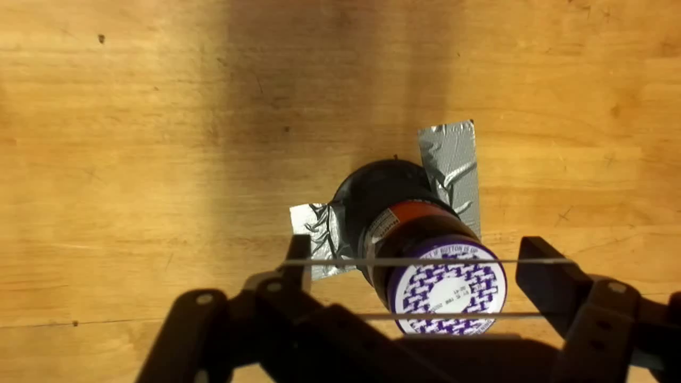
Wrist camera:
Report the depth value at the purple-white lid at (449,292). Somewhere near 20.7cm.
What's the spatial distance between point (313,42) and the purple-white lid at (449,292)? The distance is about 20.5cm.
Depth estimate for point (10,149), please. It's roughly 28.5cm from the lens.
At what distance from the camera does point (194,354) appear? That's 8.7cm.
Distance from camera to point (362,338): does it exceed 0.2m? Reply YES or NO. NO
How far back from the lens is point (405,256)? About 20.4cm from the camera.
